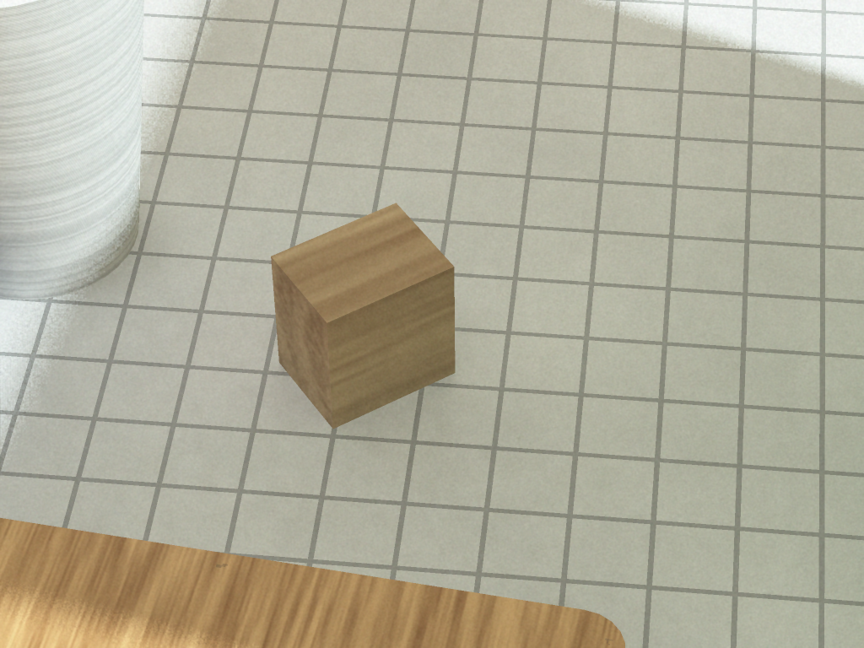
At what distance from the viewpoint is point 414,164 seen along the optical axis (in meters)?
0.674

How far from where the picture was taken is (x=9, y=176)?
0.604m

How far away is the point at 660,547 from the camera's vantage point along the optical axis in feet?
1.908

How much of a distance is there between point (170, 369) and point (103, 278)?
0.122 feet

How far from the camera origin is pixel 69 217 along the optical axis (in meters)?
0.621

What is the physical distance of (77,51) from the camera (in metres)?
0.582

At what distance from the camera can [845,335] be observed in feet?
2.061

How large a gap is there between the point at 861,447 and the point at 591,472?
0.064m

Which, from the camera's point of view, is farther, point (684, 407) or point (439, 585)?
point (684, 407)

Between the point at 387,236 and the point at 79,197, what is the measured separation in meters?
0.076

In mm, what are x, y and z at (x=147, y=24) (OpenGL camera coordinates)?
(-79, 83, -716)

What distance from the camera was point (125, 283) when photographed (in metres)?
0.644

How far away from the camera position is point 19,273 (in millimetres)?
632

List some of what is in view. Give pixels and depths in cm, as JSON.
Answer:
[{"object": "block", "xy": [364, 314], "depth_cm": 58.8}]

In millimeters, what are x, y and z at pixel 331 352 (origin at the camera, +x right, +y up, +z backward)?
(-23, -6, -590)

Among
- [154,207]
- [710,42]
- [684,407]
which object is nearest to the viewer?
[684,407]

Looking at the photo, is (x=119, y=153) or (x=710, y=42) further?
(x=710, y=42)

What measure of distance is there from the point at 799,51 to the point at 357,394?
0.180 meters
